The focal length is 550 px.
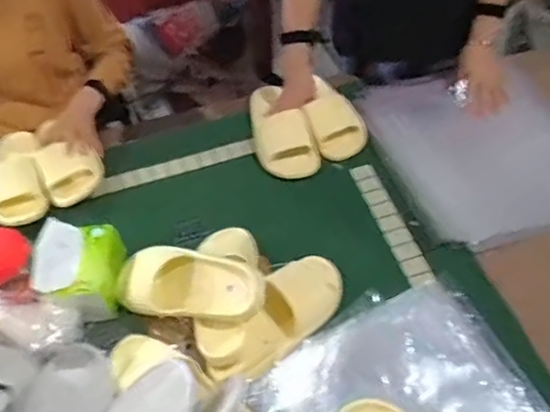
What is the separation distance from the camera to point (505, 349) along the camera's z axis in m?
0.730

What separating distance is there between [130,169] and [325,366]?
517 millimetres

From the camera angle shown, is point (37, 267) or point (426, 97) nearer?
point (37, 267)

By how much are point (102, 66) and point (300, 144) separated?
0.486 metres

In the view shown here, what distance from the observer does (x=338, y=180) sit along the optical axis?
0.924 m

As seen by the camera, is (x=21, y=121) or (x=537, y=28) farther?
(x=537, y=28)

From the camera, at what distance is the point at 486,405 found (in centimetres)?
69.1

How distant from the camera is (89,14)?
3.641 feet

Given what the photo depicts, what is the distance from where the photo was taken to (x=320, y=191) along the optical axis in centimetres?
92.9

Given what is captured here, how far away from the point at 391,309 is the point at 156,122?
1.880 feet

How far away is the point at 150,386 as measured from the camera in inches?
25.89

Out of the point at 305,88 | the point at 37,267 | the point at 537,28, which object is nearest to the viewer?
the point at 37,267

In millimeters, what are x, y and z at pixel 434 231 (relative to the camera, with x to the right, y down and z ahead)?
(254, 40, 872)

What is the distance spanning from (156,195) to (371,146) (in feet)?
1.330

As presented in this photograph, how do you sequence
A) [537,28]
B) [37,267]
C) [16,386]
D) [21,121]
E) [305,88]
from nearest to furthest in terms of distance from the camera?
[16,386] < [37,267] < [305,88] < [21,121] < [537,28]

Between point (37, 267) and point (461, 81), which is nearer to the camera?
point (37, 267)

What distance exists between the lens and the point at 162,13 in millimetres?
1270

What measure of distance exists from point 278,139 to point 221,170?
11.9cm

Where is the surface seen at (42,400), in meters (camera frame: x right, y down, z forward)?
(-0.301, 0.252, 0.713)

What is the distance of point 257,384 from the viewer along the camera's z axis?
0.751 metres

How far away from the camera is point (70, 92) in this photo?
112.9 centimetres

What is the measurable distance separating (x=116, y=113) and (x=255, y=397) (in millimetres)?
876

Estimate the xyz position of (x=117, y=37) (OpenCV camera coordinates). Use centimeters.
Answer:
(-32.9, -35.1, 115.2)
